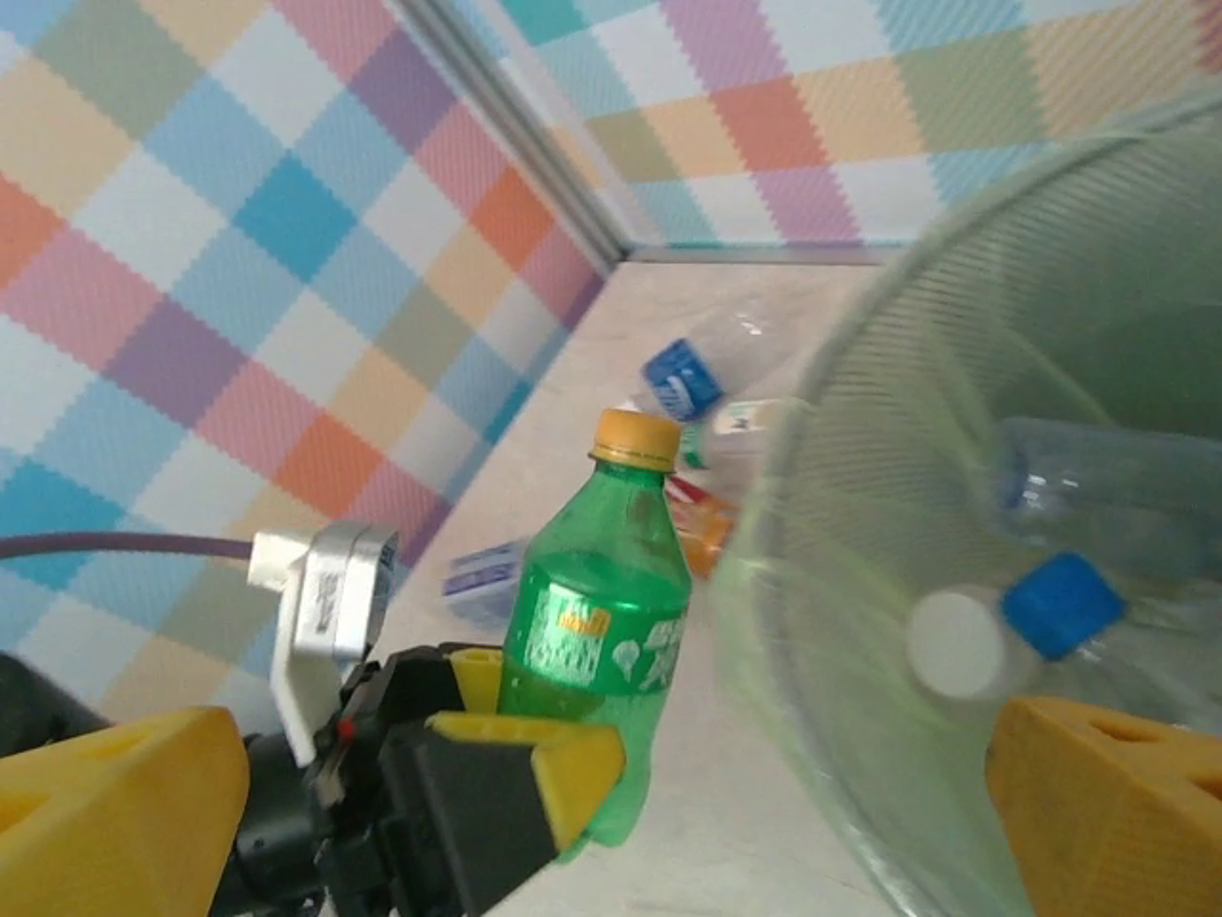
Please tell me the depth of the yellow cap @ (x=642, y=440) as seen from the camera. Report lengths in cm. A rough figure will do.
Around 26 centimetres
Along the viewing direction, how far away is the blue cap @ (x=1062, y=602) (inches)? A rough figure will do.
Around 9 inches
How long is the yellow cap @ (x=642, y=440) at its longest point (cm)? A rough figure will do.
Around 3 centimetres
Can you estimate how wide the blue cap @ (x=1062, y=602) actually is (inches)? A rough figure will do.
Around 1 inch
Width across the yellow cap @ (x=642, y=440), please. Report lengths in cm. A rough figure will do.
Around 2 centimetres
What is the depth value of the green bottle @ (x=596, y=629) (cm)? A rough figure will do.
Around 25 centimetres
